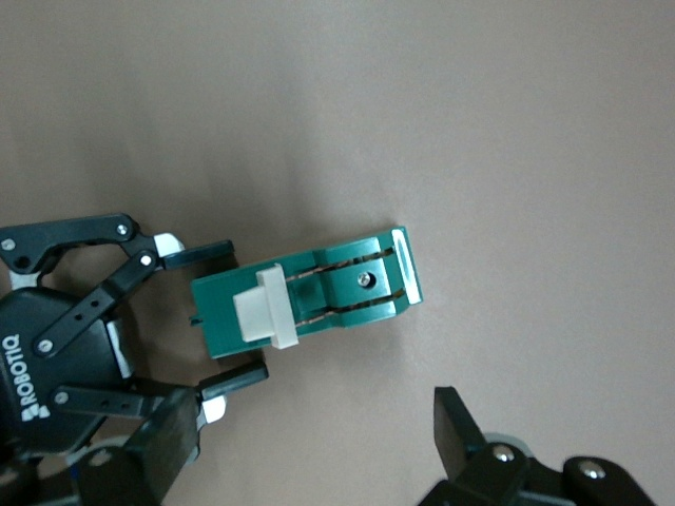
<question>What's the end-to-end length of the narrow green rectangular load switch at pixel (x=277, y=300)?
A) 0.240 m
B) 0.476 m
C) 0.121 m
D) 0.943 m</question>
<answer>C</answer>
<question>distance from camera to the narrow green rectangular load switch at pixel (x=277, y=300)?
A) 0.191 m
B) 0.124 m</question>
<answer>A</answer>
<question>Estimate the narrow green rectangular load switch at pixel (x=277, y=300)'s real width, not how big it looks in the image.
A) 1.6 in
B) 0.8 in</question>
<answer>A</answer>
